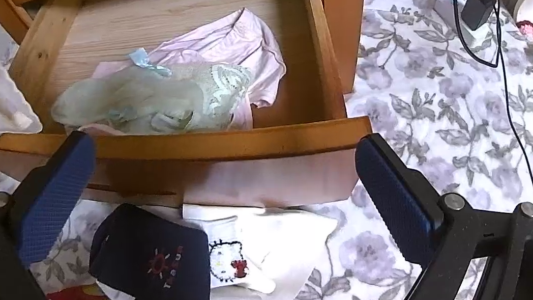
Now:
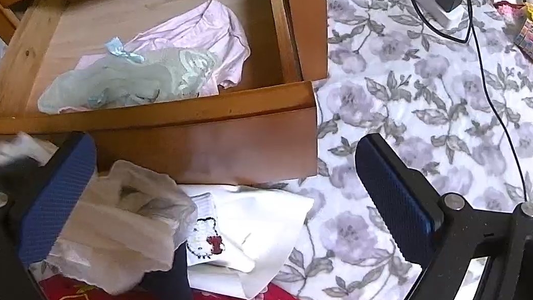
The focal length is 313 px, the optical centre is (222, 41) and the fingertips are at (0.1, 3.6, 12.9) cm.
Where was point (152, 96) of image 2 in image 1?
[182, 117]
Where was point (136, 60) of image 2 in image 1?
[163, 74]
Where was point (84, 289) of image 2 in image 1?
out of view
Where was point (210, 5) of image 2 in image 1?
[242, 16]
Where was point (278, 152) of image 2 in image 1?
[319, 182]
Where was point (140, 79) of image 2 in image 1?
[168, 96]
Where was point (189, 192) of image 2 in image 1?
[215, 215]
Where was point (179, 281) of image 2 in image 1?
out of view
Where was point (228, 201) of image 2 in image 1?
[255, 224]
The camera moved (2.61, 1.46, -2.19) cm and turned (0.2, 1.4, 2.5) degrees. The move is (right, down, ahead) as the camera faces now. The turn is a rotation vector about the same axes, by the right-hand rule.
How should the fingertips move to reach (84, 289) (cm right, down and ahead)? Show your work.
Same point in image 1: out of view, so can't triangulate
Depth ~ 21.7 cm
Right of the camera ~ -13.9 cm
Down from the camera ~ 24.9 cm
From the fingertips = (right, down, depth) - fingertips = (-13.9, 24.9, 21.7) - (0.1, 3.6, 12.9) = (-14.0, 21.3, 8.8) cm
Is that point where the fingertips would close? no
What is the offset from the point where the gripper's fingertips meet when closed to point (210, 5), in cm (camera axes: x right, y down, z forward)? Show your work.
Same point in image 1: (242, 16)
Lens distortion: small
Corrected for the turn = (242, 16) rotated by (-0.2, -1.4, -2.5) degrees = (233, 16)
Shift in x = 233 - 210 = 23 px
Pixels from centre = 233 - 222 = 11 px
Depth = (focal length * move right - pixels from centre * move ahead) / shift = (313 * 2.61 - 11 * (-2.19)) / 23 = (816.93 - (-24.09)) / 23 = 841.02 / 23 = 36.6 cm
Right of the camera = (x - centre x) * depth / focal length = (210 - 222) * 36.6 / 313 = -1.4 cm
Down from the camera = (y - centre y) * depth / focal length = (5 - 41) * 36.6 / 313 = -4.2 cm
From the fingertips = (right, down, depth) - fingertips = (-1.4, -4.2, 36.6) - (0.1, 3.6, 12.9) = (-1.5, -7.8, 23.7) cm
Is that point where the fingertips would close? no
